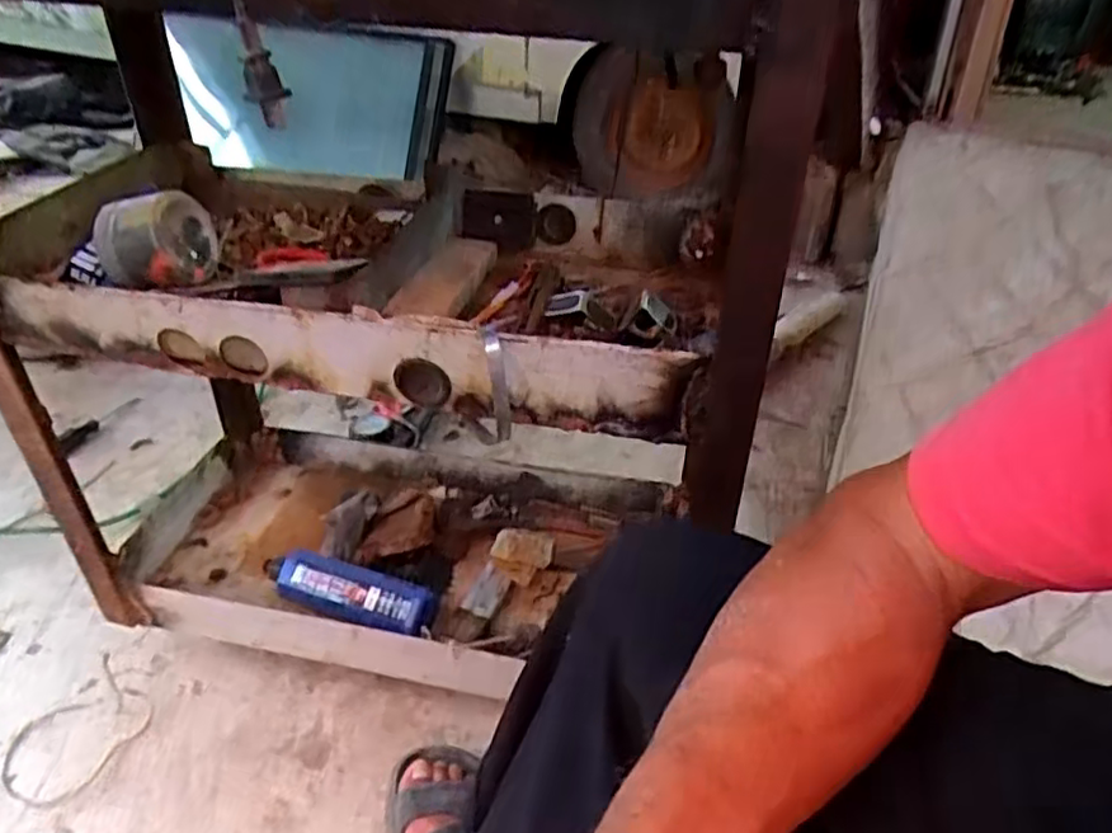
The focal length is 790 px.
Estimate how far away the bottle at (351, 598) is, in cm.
86.5
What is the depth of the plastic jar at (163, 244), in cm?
72.3
